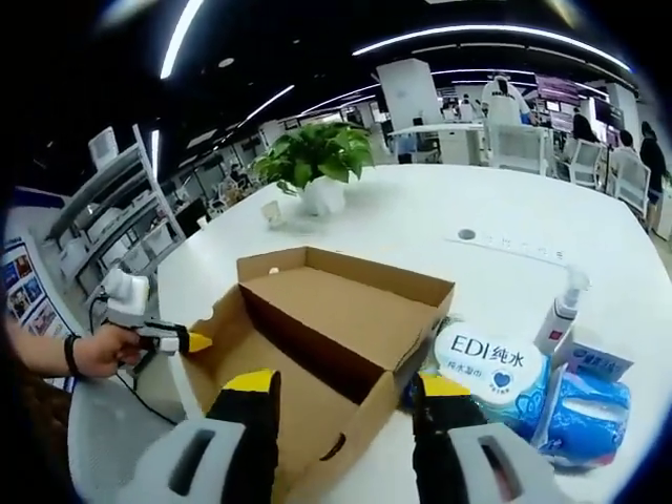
Find the distance between the box at (347, 299) and the camera. In millimetres, please. -> 302
what's the real distance the box at (347, 299) to the surface at (289, 375)
In millimetres, please. -> 135
Who's farther from the camera here, the surface at (203, 311) or the surface at (510, 230)? -> surface at (203, 311)
How far off is the surface at (443, 103) from whoever took this picture, in millimetres? -> 3623
Work out how far the surface at (284, 372) is from the camera's viewpoint. In millimetres, please. -> 283
